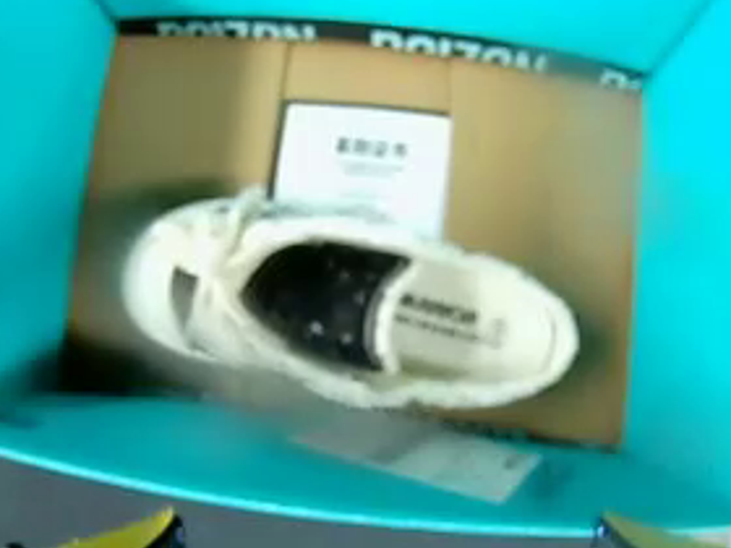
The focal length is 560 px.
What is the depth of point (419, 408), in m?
0.343
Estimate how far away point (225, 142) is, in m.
0.343
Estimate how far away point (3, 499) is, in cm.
34.5
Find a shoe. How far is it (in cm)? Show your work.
Position in the image: (353, 306)
Endpoints: (324, 395), (377, 220)
Size in pixels = √((377 − 324)² + (395 − 220)²) = 183 px
Physical size ≈ 8.5 cm
Distance from the camera = focal length × physical size ÷ size in pixels = 560 × 8.5 ÷ 183 = 26.0 cm
